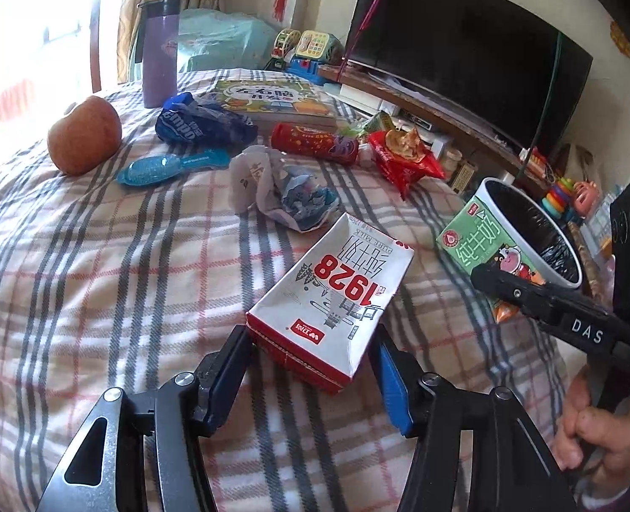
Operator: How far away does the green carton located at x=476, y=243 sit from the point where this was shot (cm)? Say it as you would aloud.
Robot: Sixteen centimetres.
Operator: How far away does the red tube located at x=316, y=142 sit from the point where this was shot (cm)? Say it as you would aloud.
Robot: Twenty-five centimetres.
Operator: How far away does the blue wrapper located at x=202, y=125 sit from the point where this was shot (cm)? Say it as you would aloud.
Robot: Twenty-one centimetres.
